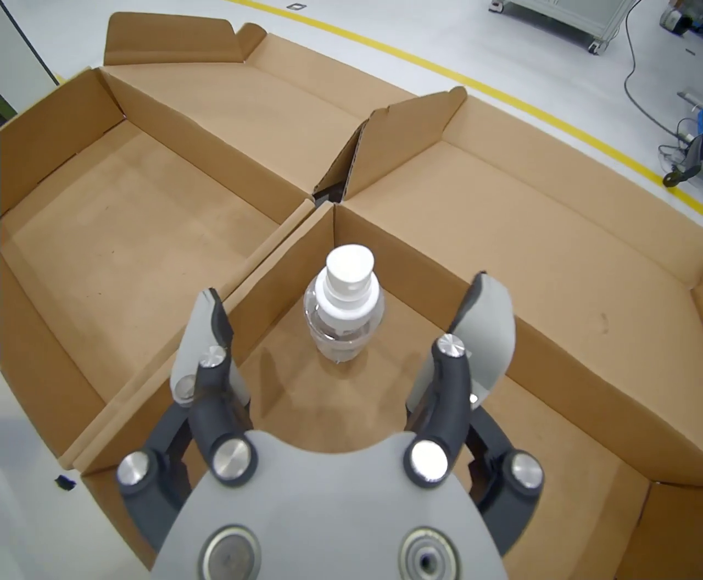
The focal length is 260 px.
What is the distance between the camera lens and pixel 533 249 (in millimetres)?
200

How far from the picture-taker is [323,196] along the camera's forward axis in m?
0.188

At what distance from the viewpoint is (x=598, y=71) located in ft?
5.224

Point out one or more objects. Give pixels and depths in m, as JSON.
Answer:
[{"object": "white-capped spray bottle", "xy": [343, 321], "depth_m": 0.105}]

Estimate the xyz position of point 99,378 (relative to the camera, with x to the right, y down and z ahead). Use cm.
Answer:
(-19.0, 7.9, 20.0)

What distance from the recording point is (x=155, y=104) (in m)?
0.236

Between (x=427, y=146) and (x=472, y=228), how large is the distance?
0.123m

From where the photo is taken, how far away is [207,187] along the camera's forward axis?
0.892 feet

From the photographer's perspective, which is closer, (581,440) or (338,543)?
(338,543)

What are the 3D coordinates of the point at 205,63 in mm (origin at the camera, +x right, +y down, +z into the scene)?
(-179, -292, 339)

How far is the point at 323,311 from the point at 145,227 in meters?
0.246

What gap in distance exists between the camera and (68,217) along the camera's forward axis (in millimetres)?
261

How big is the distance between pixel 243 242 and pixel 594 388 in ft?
0.934

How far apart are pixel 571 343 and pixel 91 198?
0.441 metres

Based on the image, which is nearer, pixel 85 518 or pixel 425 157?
pixel 85 518

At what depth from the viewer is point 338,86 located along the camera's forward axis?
35.2 centimetres

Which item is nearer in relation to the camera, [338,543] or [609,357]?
[338,543]

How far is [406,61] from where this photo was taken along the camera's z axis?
1.477 metres
